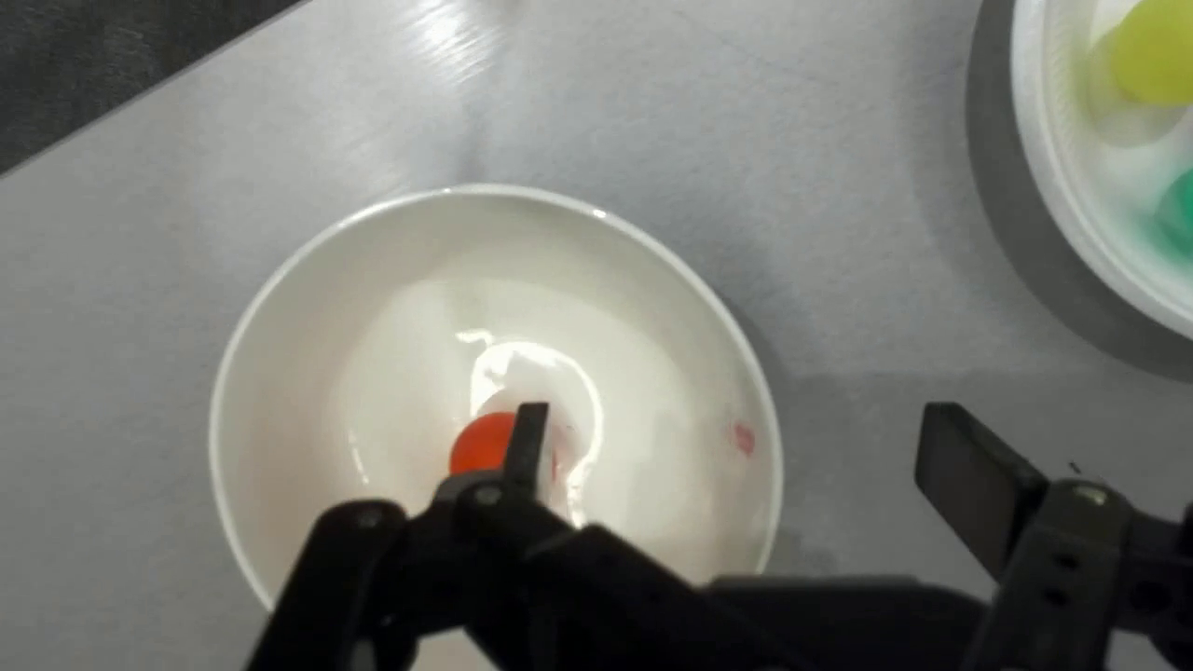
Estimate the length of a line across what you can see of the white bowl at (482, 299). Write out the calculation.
Real size ≈ 17.0 cm
Edges: (211, 406), (761, 373)
Size in pixels = √((761 - 211)² + (406 - 373)²) = 551 px
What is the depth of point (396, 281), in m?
0.248
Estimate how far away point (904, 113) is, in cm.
25.2
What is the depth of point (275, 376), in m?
0.233
